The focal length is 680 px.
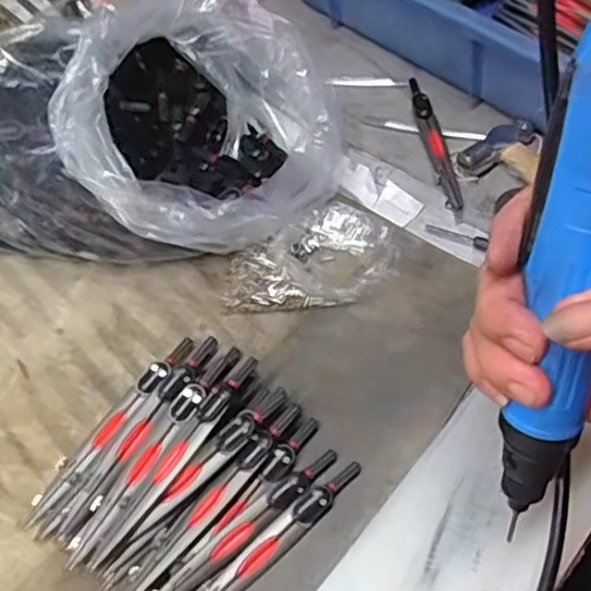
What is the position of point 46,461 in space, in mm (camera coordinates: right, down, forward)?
(-143, 98, 419)

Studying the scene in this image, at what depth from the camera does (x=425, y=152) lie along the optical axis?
0.495m

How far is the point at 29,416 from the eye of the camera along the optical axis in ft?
1.436

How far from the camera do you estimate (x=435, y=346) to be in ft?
1.349

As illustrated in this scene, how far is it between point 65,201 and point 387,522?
0.898 ft

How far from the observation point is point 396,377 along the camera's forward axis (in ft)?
1.326

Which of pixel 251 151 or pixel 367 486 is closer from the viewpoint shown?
pixel 367 486

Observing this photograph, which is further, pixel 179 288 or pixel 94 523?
pixel 179 288

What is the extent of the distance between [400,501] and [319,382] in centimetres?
8.9

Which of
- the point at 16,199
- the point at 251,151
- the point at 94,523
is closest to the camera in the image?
the point at 94,523

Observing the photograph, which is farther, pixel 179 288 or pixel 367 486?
pixel 179 288

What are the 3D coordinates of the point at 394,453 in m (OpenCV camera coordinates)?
(0.057, 0.090, 0.377)

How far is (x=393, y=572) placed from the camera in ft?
1.106

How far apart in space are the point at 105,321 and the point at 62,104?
0.447 ft

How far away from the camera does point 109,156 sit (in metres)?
0.416

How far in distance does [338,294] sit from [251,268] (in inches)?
2.45

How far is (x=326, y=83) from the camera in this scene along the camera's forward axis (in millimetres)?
546

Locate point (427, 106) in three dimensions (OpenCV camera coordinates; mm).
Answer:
(102, -143, 508)

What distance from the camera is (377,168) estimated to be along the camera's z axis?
1.632 feet

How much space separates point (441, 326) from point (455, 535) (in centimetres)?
12.9

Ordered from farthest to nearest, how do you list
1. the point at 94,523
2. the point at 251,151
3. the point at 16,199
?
the point at 251,151, the point at 16,199, the point at 94,523

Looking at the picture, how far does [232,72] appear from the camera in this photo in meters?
0.506

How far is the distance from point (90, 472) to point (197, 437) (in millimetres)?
67
